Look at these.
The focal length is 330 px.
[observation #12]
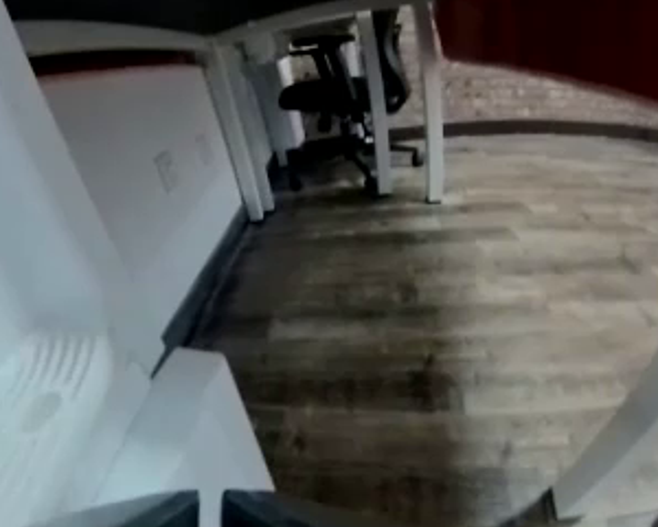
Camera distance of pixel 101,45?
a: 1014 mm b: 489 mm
b
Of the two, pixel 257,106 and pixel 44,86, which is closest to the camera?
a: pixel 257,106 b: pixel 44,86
b
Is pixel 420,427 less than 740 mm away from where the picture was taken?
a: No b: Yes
b
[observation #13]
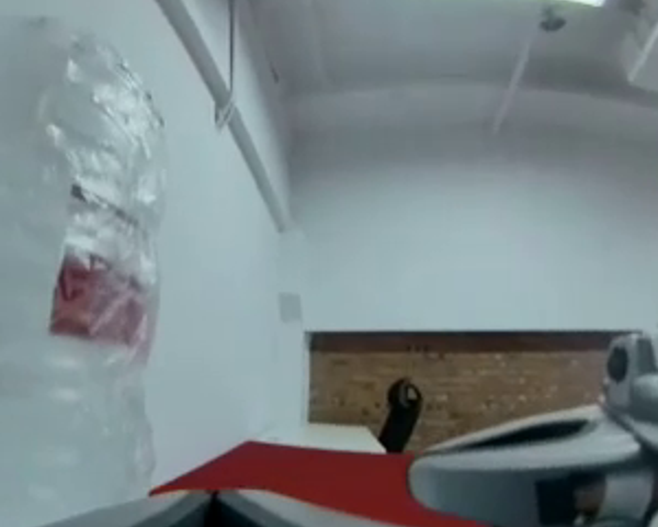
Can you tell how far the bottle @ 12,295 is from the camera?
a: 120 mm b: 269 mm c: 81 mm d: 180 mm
a
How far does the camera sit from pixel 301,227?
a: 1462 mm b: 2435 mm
b
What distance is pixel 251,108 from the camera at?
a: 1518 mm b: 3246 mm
a
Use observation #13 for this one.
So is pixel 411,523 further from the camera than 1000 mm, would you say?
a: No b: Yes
a
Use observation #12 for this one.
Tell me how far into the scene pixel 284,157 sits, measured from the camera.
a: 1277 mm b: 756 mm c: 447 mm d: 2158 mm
d
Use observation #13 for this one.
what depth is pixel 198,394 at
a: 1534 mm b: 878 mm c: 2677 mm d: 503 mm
b
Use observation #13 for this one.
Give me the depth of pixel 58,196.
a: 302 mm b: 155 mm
b
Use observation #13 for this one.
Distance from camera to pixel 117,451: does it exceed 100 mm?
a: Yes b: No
a
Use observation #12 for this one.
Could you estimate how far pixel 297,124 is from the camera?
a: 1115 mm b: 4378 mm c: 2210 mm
c
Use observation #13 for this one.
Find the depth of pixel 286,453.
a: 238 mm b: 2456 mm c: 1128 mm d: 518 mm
c
